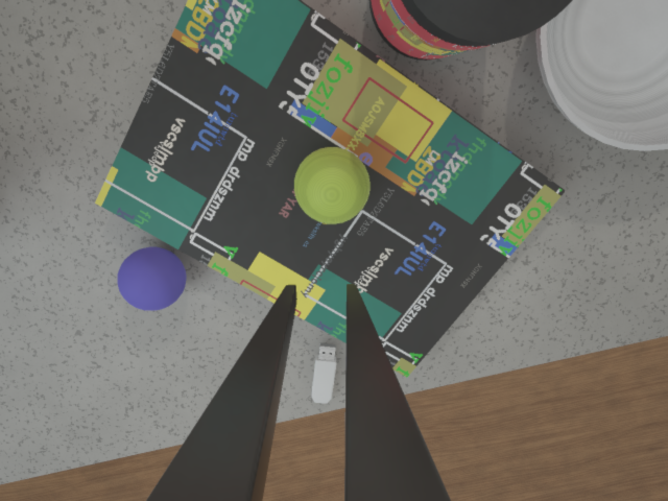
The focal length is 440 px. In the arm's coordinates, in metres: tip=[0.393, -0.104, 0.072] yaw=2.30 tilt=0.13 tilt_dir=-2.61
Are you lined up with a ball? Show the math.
Ball: at (332, 185)
Going straight down, the gripper lands at: (327, 213)
Error right in the picture ≈ 0.003 m
Error up in the picture ≈ 0.016 m
Picture right, in the arm's axes = (cos(yaw), sin(yaw)) = (cos(2.30), sin(2.30)) = (-0.666, 0.746)
Picture up, in the arm's axes = (-sin(yaw), cos(yaw)) = (-0.746, -0.666)
Move = error right · picture right + error up · picture up = 0.003 · (-0.666, 0.746) + 0.016 · (-0.746, -0.666) = (-0.014, -0.008) m
New position = tip + move = (0.393, -0.104) + (-0.014, -0.008) = (0.379, -0.112) m
Length of the move = √((-0.014)² + (-0.008)²) = 0.016 m
Lined up (within 0.02 m)? 0.016 < 0.02, so yes
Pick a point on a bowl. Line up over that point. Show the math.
Bowl: at (610, 70)
Going straight down, the gripper lands at: (327, 213)
Error right in the picture ≈ 0.170 m
Error up in the picture ≈ 0.069 m
Picture right, in the arm's axes = (cos(yaw), sin(yaw)) = (cos(2.30), sin(2.30)) = (-0.666, 0.746)
Picture up, in the arm's axes = (-sin(yaw), cos(yaw)) = (-0.746, -0.666)
Move = error right · picture right + error up · picture up = 0.170 · (-0.666, 0.746) + 0.069 · (-0.746, -0.666) = (-0.165, 0.081) m
New position = tip + move = (0.393, -0.104) + (-0.165, 0.081) = (0.228, -0.023) m
Length of the move = √((-0.165)² + 0.081²) = 0.184 m
Lined up before the move (within 0.02 m)? 0.184 ≥ 0.02, so no
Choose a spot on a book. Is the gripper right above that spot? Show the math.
Book: at (253, 141)
Going straight down, the gripper lands at: (327, 213)
Error right in the picture ≈ -0.044 m
Error up in the picture ≈ 0.034 m
Picture right, in the arm's axes = (cos(yaw), sin(yaw)) = (cos(2.30), sin(2.30)) = (-0.666, 0.746)
Picture up, in the arm's axes = (-sin(yaw), cos(yaw)) = (-0.746, -0.666)
Move = error right · picture right + error up · picture up = -0.044 · (-0.666, 0.746) + 0.034 · (-0.746, -0.666) = (0.004, -0.055) m
New position = tip + move = (0.393, -0.104) + (0.004, -0.055) = (0.397, -0.159) m
Length of the move = √(0.004² + (-0.055)²) = 0.055 m
Lined up (within 0.02 m)? 0.055 ≥ 0.02, so no
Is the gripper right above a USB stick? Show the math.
USB stick: at (324, 374)
Going straight down, the gripper lands at: (327, 213)
Error right in the picture ≈ -0.008 m
Error up in the picture ≈ -0.143 m
Picture right, in the arm's axes = (cos(yaw), sin(yaw)) = (cos(2.30), sin(2.30)) = (-0.666, 0.746)
Picture up, in the arm's axes = (-sin(yaw), cos(yaw)) = (-0.746, -0.666)
Move = error right · picture right + error up · picture up = -0.008 · (-0.666, 0.746) + (-0.143) · (-0.746, -0.666) = (0.112, 0.089) m
New position = tip + move = (0.393, -0.104) + (0.112, 0.089) = (0.505, -0.015) m
Length of the move = √(0.112² + 0.089²) = 0.143 m
Lined up (within 0.02 m)? 0.143 ≥ 0.02, so no
